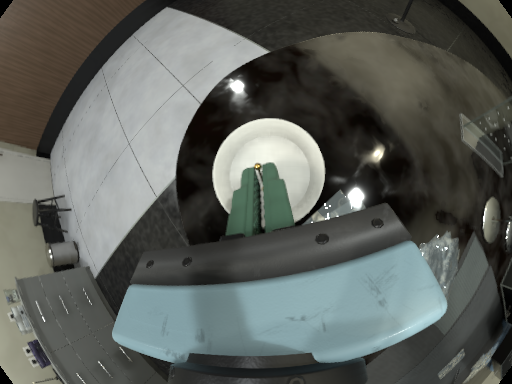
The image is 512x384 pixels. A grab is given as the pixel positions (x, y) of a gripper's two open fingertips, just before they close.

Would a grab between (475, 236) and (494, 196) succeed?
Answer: No

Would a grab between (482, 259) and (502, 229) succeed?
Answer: No

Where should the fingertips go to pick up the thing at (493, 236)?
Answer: [[485, 196], [495, 242]]

